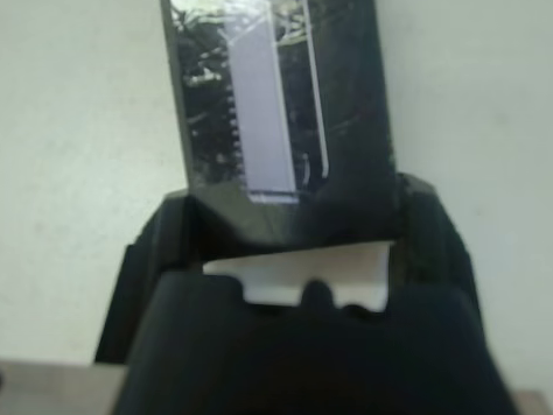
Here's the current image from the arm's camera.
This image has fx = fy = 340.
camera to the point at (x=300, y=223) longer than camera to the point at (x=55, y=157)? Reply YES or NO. NO
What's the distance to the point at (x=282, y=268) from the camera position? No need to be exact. It's 12 cm away.
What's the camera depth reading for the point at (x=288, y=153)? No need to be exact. About 10 cm from the camera.
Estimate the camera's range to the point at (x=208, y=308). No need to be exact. Looks like 5 cm.
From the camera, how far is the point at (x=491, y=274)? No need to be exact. Somewhere near 11 cm.
